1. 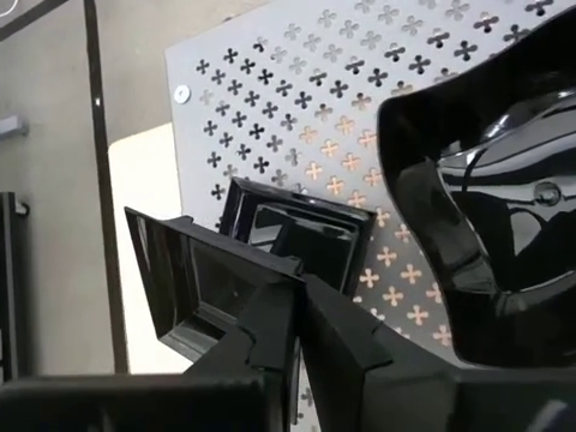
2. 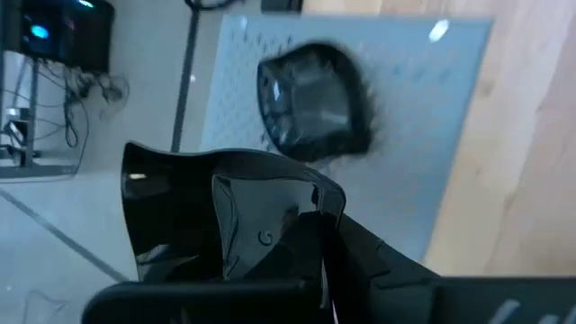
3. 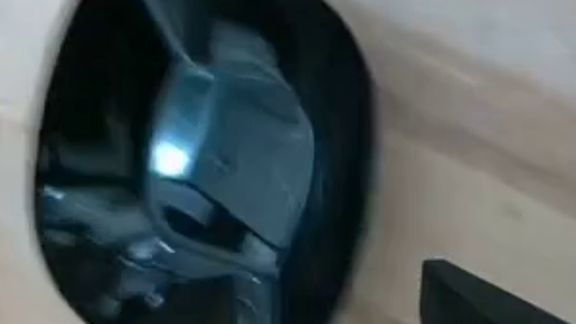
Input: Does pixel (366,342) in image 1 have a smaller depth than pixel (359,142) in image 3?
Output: yes
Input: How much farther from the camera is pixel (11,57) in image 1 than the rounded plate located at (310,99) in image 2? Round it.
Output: 141 cm
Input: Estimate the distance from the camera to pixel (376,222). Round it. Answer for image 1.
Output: 16 cm
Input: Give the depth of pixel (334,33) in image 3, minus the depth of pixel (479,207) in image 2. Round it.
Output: -18 cm
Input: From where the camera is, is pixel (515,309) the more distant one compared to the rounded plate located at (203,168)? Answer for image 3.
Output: no
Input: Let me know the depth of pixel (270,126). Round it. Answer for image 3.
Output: 14 cm
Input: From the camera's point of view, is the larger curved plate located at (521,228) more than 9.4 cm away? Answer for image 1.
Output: yes
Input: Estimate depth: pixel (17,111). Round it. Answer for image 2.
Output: 203 cm
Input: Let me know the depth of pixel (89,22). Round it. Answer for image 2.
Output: 187 cm
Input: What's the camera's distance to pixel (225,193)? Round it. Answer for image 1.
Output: 18 cm
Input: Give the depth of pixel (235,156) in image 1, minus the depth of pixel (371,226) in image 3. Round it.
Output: 3 cm
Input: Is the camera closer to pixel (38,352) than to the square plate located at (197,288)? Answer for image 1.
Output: no
